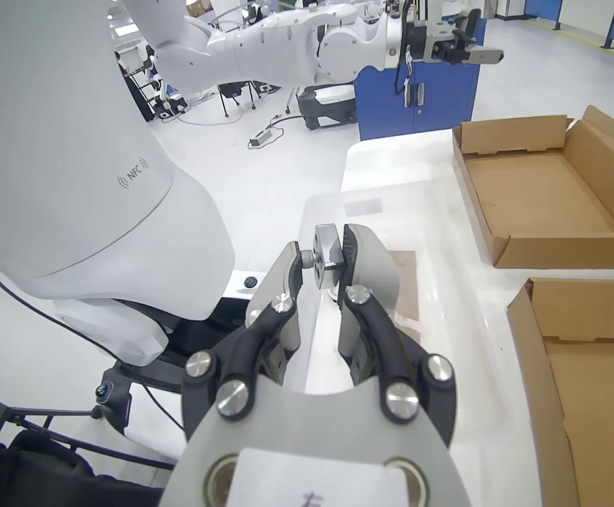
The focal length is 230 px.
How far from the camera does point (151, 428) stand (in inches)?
24.17

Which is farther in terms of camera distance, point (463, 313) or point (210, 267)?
point (210, 267)

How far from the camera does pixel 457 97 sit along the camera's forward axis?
1.20 m

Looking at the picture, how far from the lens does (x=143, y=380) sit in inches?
27.53

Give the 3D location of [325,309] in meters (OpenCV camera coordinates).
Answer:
(0.021, 0.097, 0.341)

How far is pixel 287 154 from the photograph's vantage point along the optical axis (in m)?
2.33

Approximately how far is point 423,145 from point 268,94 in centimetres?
401.6

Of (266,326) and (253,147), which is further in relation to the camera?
(253,147)

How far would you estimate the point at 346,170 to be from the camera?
556 mm

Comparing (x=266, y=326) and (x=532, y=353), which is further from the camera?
(x=532, y=353)

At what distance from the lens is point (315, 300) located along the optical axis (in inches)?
13.94

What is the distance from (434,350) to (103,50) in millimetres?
467

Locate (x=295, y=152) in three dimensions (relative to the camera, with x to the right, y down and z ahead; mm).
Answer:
(-165, -934, 2322)

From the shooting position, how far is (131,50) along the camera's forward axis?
3510 mm

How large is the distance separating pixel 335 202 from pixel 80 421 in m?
1.70

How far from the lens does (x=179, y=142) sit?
3258 millimetres

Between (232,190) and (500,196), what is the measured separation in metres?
2.06
